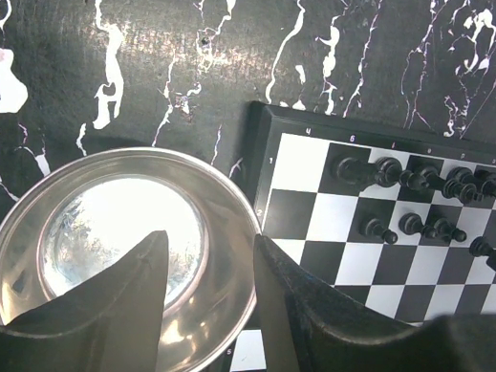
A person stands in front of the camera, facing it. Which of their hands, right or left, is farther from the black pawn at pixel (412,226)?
right
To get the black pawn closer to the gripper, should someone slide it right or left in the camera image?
left
